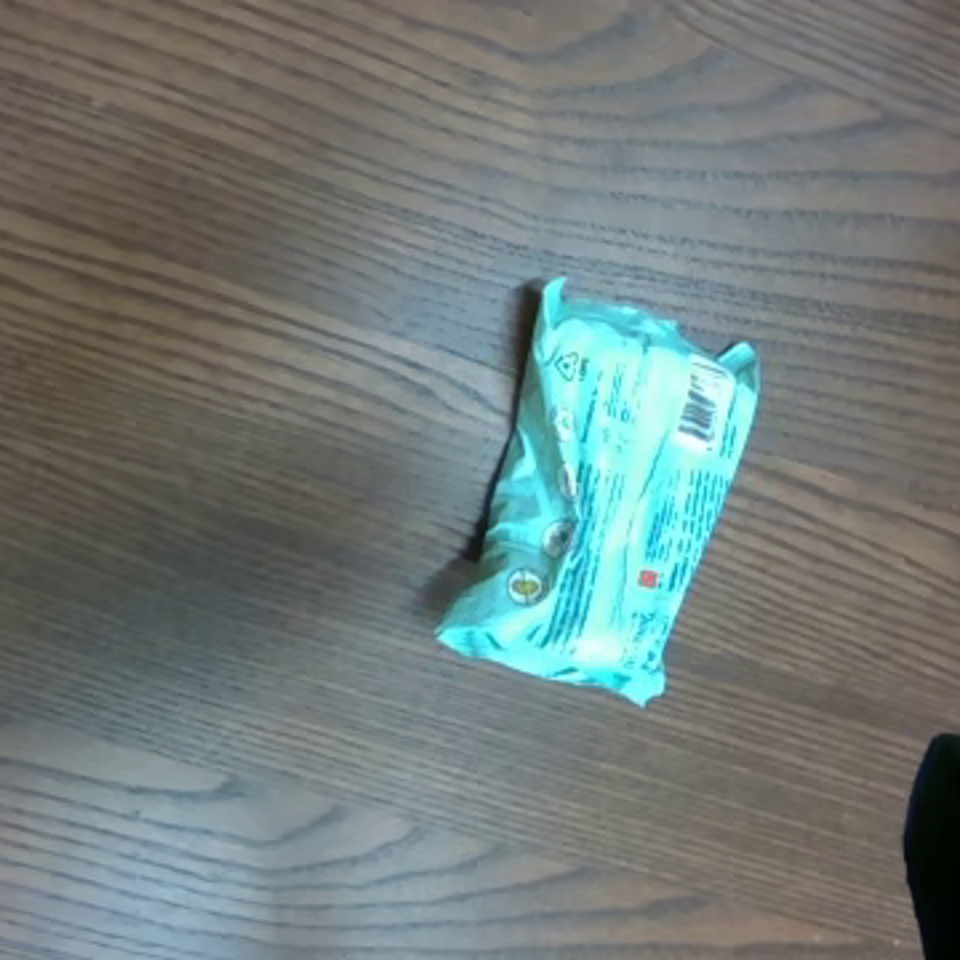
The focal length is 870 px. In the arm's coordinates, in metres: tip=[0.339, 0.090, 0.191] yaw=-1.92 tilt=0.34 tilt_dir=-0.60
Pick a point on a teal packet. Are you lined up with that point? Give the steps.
Teal packet: pixel (638, 404)
Going straight down, the gripper lands at: (341, 510)
Offset right in the picture: about 0.091 m
Offset up in the picture: about 0.037 m
Picture right, in the arm's axes = (cos(yaw), sin(yaw)) = (cos(-1.92), sin(-1.92)) = (-0.342, -0.940)
Picture up, in the arm's axes = (-sin(yaw), cos(yaw)) = (0.940, -0.342)
Move = offset right * picture right + offset up * picture up = 0.091 * (-0.342, -0.940) + 0.037 * (0.940, -0.342) = (0.004, -0.098) m
New position = tip + move = (0.339, 0.090) + (0.004, -0.098) = (0.343, -0.008) m
Length of the move = sqrt(0.004^2 + (-0.098)^2) = 0.098 m
Lined up (within 0.02 m)? 0.098 >= 0.02, so no
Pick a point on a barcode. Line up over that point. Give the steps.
Barcode: pixel (708, 377)
Going straight down, the gripper lands at: (341, 510)
Offset right in the picture: about 0.114 m
Offset up in the picture: about 0.046 m
Picture right, in the arm's axes = (cos(yaw), sin(yaw)) = (cos(-1.92), sin(-1.92)) = (-0.342, -0.940)
Picture up, in the arm's axes = (-sin(yaw), cos(yaw)) = (0.940, -0.342)
Move = offset right * picture right + offset up * picture up = 0.114 * (-0.342, -0.940) + 0.046 * (0.940, -0.342) = (0.004, -0.123) m
New position = tip + move = (0.339, 0.090) + (0.004, -0.123) = (0.343, -0.033) m
Length of the move = sqrt(0.004^2 + (-0.123)^2) = 0.123 m
Lined up before moving (within 0.02 m)? 0.123 >= 0.02, so no
